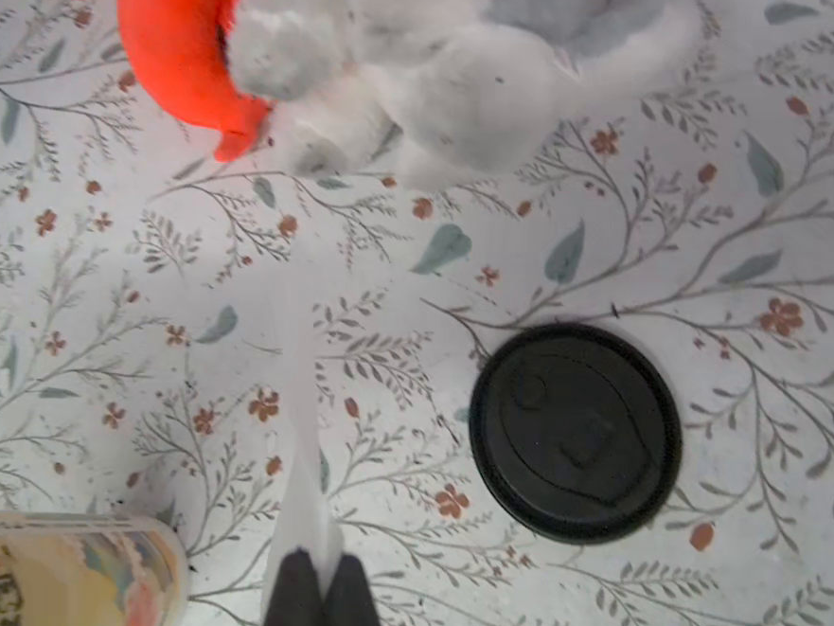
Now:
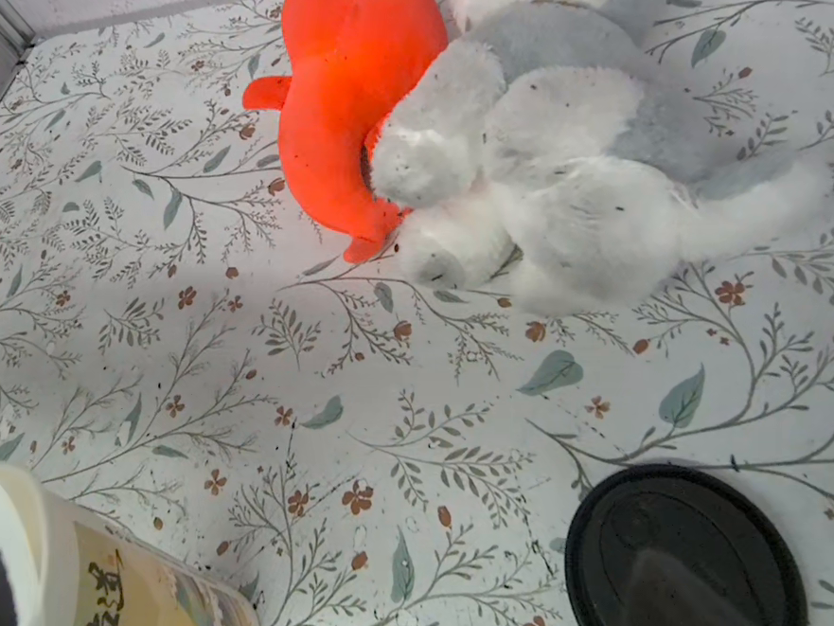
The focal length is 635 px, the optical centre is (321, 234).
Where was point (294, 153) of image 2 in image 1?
[140, 43]
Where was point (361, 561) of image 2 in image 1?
[275, 465]
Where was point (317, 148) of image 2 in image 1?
[165, 34]
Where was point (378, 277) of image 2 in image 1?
[255, 171]
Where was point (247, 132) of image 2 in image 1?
[83, 18]
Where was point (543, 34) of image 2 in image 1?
out of view
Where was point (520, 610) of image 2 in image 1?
[431, 481]
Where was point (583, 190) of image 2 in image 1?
[461, 65]
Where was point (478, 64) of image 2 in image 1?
out of view
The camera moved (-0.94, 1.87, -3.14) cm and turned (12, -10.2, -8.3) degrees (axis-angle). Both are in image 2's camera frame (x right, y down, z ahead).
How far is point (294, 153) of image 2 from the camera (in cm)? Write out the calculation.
Match in image 1: (140, 43)
Lens distortion: small, but non-square pixels can throw off triangulation
Depth by eye ≈ 42.8 cm
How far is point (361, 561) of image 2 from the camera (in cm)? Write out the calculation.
Match in image 1: (275, 465)
Lens distortion: small, but non-square pixels can throw off triangulation
Depth by eye ≈ 33.5 cm
